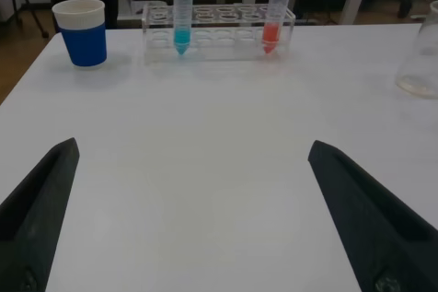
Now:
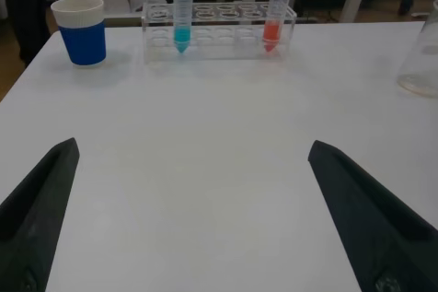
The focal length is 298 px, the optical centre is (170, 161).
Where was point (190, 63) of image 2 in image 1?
[191, 64]
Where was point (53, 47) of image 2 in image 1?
[55, 49]
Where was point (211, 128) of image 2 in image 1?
[211, 129]
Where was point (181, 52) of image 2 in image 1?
[181, 53]
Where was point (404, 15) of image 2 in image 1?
[403, 17]
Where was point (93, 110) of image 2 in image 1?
[93, 112]
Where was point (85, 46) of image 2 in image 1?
[86, 48]
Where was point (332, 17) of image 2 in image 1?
[332, 18]
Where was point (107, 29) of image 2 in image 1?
[107, 31]
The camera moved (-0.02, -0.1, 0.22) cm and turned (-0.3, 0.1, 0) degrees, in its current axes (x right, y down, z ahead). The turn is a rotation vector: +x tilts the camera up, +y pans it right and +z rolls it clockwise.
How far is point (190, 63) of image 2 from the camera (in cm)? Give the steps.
Match in image 1: (191, 64)
Lens distortion: small
With the camera's turn undone = (191, 64) rotated by (0.3, -0.1, 0) degrees = (191, 62)
Parallax in x = 191 - 190 = 1 px, too small to triangulate
Depth by eye ≈ 49.3 cm
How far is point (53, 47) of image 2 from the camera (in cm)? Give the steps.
Match in image 1: (55, 49)
Lens distortion: small
With the camera's turn undone = (55, 49) rotated by (0.3, -0.1, 0) degrees = (54, 47)
Parallax in x = 54 - 53 = 1 px, too small to triangulate
Depth by eye ≈ 54.8 cm
